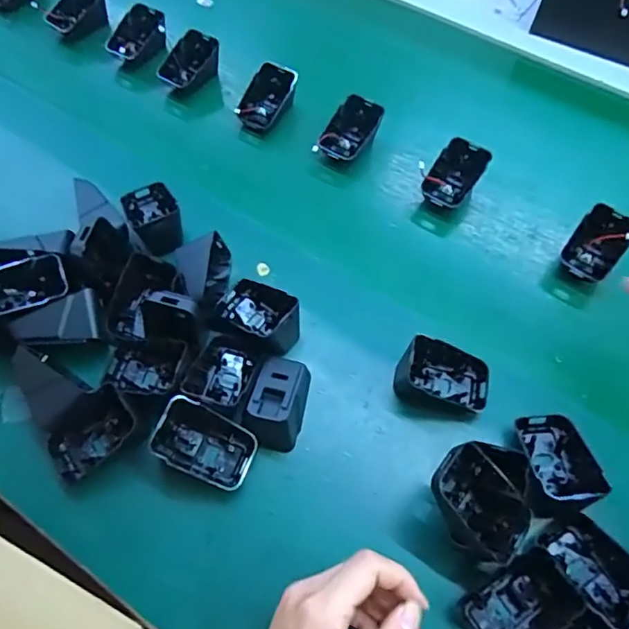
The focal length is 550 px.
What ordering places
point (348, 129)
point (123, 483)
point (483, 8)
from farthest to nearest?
point (483, 8), point (348, 129), point (123, 483)

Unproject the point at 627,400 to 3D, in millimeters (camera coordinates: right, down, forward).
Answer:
(252, 69, 452)

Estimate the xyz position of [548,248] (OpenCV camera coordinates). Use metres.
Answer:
(0.216, -0.061, 0.515)

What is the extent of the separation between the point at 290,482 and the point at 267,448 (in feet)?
0.096

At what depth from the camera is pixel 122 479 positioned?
39.9 centimetres

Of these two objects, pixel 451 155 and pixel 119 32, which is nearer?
pixel 451 155

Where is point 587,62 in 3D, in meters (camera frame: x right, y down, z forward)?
(0.334, -0.308, 0.681)

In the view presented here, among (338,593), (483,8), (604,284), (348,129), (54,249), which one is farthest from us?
(483,8)

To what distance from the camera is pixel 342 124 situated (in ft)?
1.863

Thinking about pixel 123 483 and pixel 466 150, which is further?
pixel 466 150

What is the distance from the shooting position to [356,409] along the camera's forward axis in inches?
16.74

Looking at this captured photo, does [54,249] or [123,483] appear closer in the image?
[123,483]

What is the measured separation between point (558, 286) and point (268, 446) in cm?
30.0

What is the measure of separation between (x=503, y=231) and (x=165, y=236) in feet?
1.025

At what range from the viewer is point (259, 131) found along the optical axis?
575 millimetres

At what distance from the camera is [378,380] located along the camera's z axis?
1.453 feet

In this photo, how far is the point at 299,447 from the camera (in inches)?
16.03

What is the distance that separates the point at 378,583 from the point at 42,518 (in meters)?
0.233

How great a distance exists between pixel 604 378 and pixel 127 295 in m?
0.396

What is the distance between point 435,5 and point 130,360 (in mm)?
623

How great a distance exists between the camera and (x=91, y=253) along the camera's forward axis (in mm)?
442

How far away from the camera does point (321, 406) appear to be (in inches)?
16.72

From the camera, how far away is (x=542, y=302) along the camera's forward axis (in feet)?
1.628
